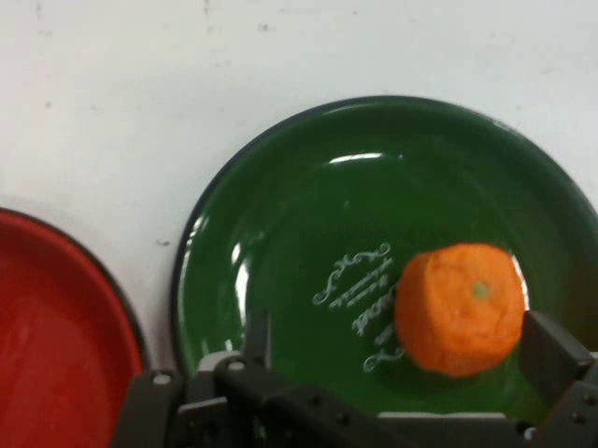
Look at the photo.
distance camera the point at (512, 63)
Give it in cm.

35.9 cm

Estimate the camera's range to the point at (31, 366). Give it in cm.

30.0 cm

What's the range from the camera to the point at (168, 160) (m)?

0.346 m

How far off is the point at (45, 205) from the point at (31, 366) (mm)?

95 mm

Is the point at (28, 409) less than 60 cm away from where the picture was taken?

yes

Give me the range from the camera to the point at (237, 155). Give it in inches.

12.0 in

